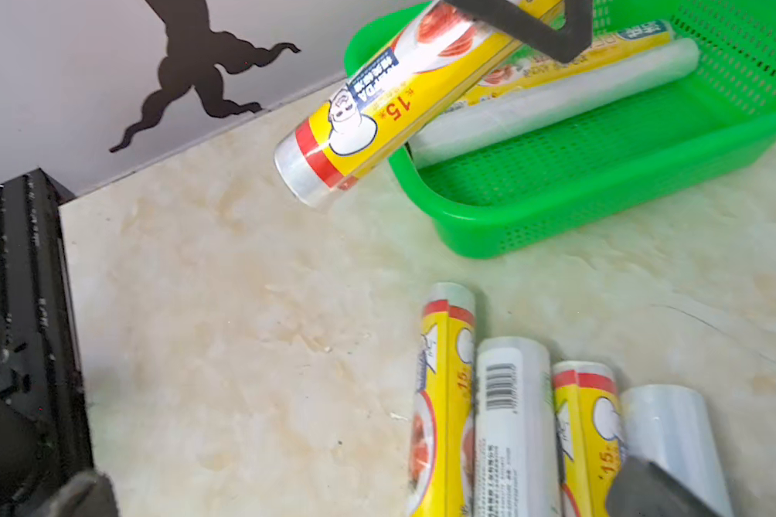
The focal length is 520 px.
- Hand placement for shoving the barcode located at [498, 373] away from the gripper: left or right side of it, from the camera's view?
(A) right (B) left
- B
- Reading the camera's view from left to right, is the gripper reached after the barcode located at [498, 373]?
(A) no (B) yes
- A
